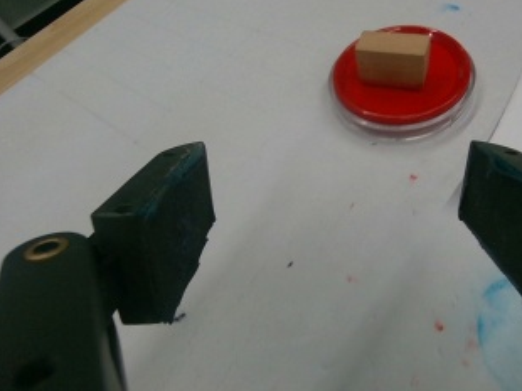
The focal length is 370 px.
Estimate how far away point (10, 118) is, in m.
0.270
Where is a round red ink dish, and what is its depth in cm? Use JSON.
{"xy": [396, 113], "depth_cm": 18.6}
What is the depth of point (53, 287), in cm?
6.1
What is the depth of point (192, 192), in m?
0.096
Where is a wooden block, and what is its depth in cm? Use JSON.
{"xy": [391, 53], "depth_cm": 18.1}
